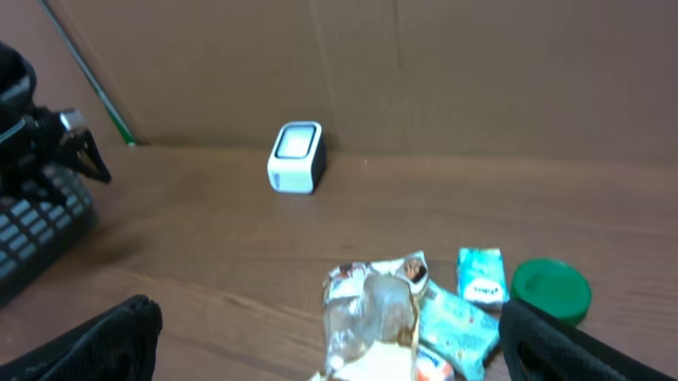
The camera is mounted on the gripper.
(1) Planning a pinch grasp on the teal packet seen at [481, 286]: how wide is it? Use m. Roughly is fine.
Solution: 0.05 metres.
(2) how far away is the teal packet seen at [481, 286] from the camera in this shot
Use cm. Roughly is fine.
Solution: 40 centimetres.
